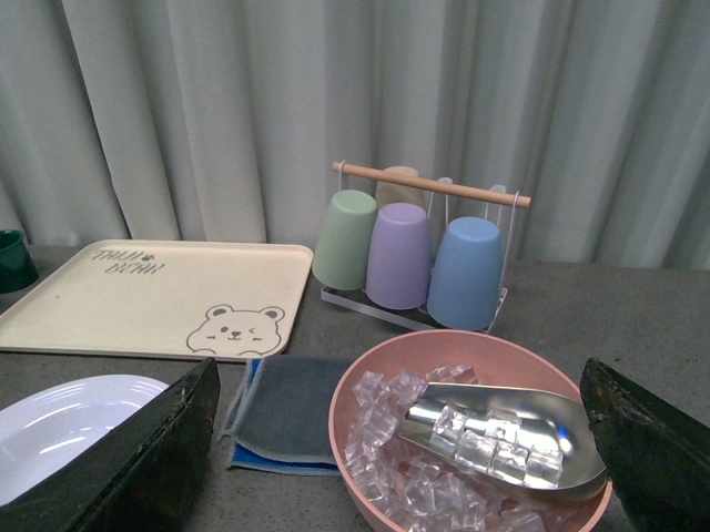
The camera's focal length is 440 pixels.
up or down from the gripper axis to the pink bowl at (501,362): down
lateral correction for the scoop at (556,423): right
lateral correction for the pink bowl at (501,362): right
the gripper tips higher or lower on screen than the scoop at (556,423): higher
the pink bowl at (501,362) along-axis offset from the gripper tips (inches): 9
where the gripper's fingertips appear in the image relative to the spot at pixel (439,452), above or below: above
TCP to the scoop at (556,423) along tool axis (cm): 14
